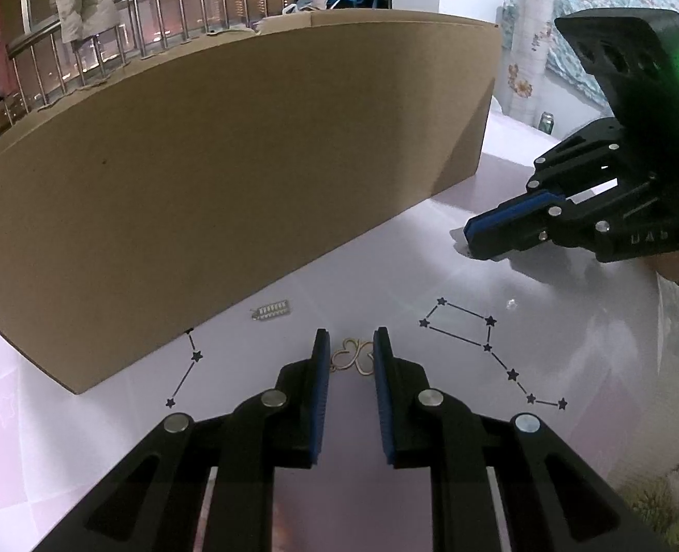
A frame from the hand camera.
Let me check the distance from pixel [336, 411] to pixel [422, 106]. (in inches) ~5.5 inches
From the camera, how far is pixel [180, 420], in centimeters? ~6.6 centimeters
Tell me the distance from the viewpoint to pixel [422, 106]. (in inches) ~5.3 inches
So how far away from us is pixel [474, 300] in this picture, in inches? ~5.5 inches
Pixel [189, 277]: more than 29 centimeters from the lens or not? no
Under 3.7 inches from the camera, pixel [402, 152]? no
